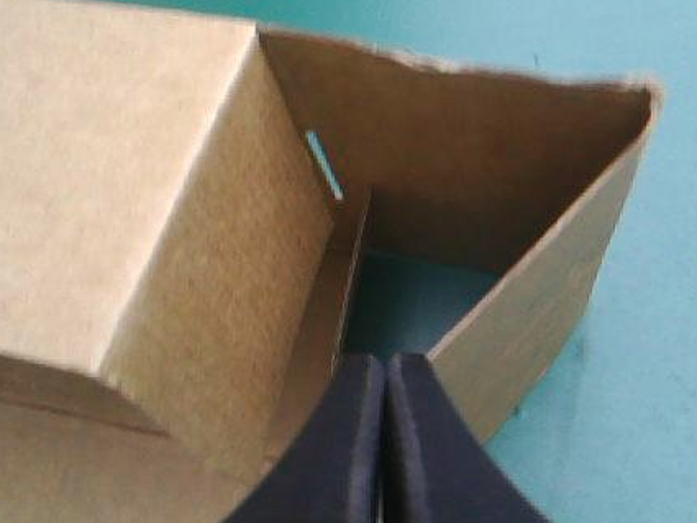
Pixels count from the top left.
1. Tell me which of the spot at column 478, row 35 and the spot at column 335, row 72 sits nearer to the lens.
The spot at column 335, row 72 is closest.
